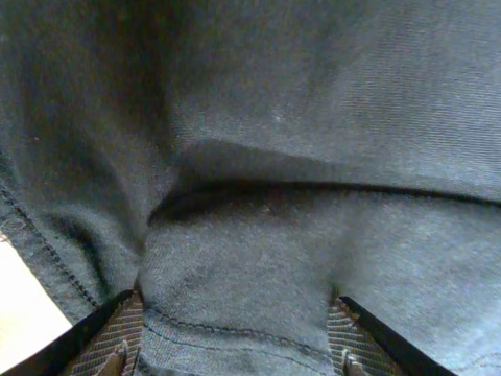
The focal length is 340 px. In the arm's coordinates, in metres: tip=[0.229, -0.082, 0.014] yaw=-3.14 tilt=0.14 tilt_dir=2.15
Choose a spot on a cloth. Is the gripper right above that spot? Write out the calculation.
Cloth: pixel (312, 146)
Spot straight below the gripper: (232, 271)
Offset right in the picture ≈ 0.023 m
Offset up in the picture ≈ 0.039 m
Picture right, in the arm's axes = (cos(yaw), sin(yaw)) = (cos(-3.14), sin(-3.14)) = (-1.000, -0.002)
Picture up, in the arm's axes = (-sin(yaw), cos(yaw)) = (0.002, -1.000)
Move = offset right · picture right + offset up · picture up = 0.023 · (-1.000, -0.002) + 0.039 · (0.002, -1.000) = (-0.023, -0.039) m
New position = tip + move = (0.229, -0.082) + (-0.023, -0.039) = (0.206, -0.121) m
Length of the move = √((-0.023)² + (-0.039)²) = 0.045 m
Lined up (within 0.02 m)? 0.045 ≥ 0.02, so no
